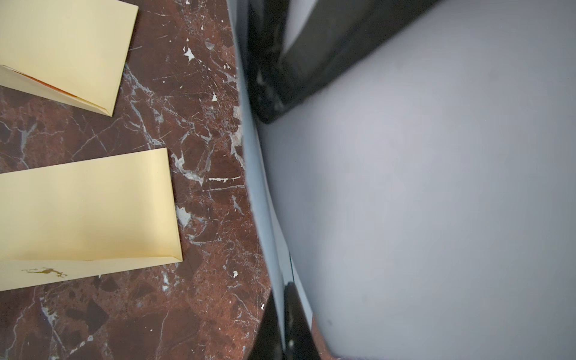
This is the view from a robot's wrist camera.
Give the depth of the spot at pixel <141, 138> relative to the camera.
210 mm
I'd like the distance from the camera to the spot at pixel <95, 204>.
206 mm
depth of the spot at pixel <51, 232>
205 mm
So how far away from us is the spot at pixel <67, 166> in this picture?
207 mm
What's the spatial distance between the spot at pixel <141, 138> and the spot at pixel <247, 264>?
165 mm
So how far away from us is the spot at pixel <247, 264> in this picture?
208 mm
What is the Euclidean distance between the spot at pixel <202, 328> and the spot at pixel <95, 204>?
161 mm
